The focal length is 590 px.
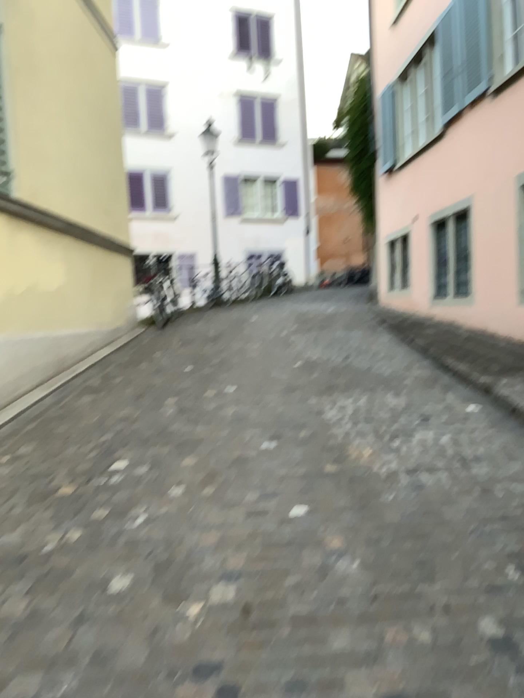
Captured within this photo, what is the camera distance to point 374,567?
7.86 ft

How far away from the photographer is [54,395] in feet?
15.9

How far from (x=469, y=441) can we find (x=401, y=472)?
2.18 feet

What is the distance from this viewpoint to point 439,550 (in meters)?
2.52

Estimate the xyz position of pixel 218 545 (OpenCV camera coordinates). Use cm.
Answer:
(-19, 90, 258)

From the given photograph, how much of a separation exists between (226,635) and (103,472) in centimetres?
163

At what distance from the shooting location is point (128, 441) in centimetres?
388

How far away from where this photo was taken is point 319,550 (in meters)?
2.52

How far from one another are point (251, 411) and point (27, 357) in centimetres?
187

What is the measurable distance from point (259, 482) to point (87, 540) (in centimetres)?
99

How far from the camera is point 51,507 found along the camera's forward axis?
9.82 ft

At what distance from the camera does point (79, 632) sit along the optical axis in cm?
204

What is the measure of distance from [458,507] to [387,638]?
3.56 feet

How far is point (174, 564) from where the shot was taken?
2.44 meters

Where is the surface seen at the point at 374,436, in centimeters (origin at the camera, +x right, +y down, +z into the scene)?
(77, 65, 401)

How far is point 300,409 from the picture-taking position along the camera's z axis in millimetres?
4656

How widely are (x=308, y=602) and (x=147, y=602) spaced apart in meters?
0.60

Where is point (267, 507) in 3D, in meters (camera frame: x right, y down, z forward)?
(0.03, 0.84, 2.95)
